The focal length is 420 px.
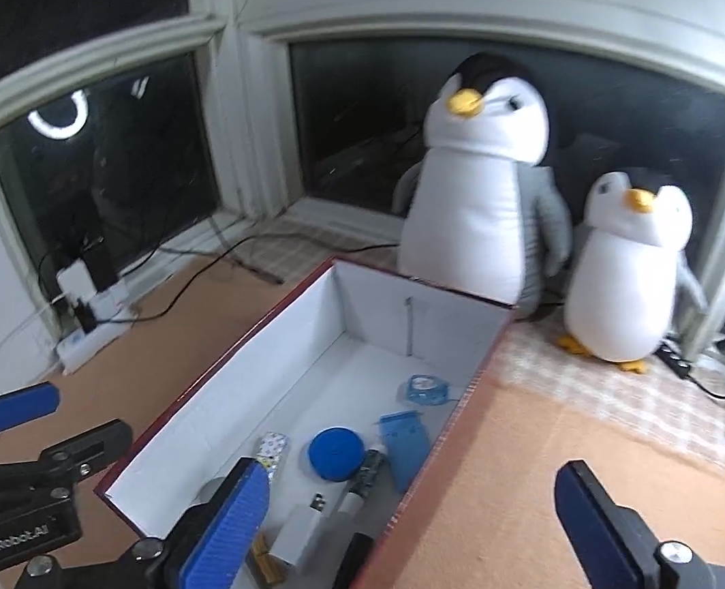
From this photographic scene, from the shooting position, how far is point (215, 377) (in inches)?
12.54

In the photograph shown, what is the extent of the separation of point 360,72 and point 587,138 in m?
0.33

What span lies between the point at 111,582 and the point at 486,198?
1.346 ft

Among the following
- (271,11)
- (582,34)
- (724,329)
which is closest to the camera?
(582,34)

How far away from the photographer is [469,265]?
1.400 ft

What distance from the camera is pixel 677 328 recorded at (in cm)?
41.6

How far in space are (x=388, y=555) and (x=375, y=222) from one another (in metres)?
0.53

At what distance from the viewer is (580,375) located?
1.312 ft

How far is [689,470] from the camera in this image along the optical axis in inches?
11.12

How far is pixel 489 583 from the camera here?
0.24 meters

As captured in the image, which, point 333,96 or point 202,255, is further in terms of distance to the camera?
point 202,255

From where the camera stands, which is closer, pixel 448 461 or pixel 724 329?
pixel 448 461

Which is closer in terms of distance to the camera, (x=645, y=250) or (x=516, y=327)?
(x=645, y=250)

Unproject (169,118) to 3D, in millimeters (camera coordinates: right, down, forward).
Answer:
(-323, -296, 602)

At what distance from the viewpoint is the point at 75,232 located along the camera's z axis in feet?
1.58

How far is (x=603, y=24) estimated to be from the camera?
11.37 inches

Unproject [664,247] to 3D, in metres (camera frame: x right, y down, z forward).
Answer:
(0.283, -0.055, 0.324)

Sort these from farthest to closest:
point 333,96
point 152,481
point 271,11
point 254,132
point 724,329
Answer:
1. point 254,132
2. point 333,96
3. point 271,11
4. point 724,329
5. point 152,481

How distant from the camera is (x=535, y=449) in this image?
0.34m

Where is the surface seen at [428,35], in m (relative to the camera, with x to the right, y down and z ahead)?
(0.072, -0.332, 0.456)

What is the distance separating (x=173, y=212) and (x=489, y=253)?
539 mm

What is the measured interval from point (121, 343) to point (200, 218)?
0.30 metres

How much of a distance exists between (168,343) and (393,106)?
441 millimetres
